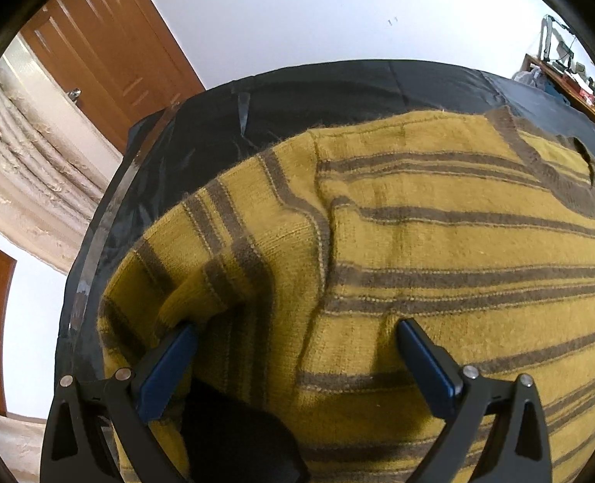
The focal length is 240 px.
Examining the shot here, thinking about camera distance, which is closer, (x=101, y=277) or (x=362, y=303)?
(x=362, y=303)

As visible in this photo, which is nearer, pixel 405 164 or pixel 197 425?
pixel 197 425

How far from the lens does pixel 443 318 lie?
0.088 metres

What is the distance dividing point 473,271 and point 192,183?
208 millimetres

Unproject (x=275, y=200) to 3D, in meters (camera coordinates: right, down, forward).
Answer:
(-0.012, -0.022, 0.126)

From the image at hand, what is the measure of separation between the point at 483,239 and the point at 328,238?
8.9 cm

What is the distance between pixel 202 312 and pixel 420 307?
10.1 cm

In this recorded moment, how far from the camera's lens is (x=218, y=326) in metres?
0.114

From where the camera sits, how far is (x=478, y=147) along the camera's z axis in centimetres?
13.2

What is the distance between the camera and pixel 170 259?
0.104 meters

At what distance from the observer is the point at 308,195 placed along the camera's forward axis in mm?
131

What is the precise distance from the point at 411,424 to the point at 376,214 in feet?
0.352

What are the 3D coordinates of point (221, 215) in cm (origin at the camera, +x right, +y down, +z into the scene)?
(-3.9, -1.4, 11.8)

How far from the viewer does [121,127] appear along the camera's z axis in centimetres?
69.2

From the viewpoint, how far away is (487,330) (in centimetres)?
8.0

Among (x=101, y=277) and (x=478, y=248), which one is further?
(x=101, y=277)

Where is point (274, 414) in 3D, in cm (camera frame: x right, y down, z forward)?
(-1.1, 8.2, 9.0)

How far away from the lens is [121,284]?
90 millimetres

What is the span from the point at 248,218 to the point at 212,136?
0.476 feet

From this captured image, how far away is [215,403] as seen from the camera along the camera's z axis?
98mm

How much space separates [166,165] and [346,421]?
0.261 meters
